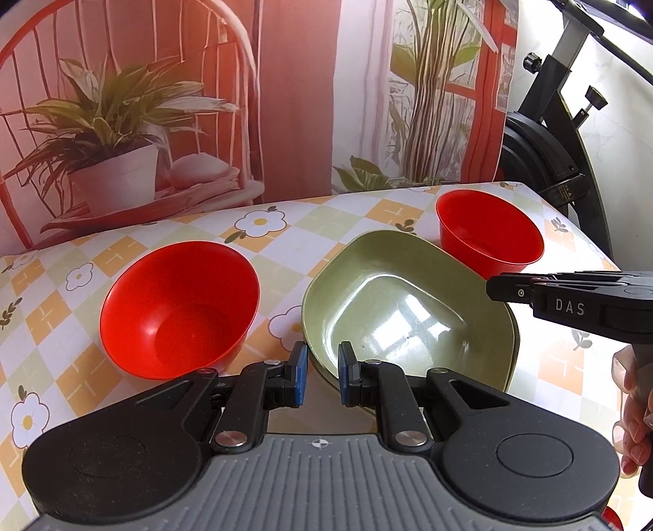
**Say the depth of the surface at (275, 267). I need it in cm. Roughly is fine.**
28 cm

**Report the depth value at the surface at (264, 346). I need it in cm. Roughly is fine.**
23 cm

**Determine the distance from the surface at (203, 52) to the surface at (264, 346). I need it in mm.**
350 mm

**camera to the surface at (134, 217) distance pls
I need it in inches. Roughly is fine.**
16 in

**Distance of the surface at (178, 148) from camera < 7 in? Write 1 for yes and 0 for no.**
0

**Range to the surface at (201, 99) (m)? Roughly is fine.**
0.33 m

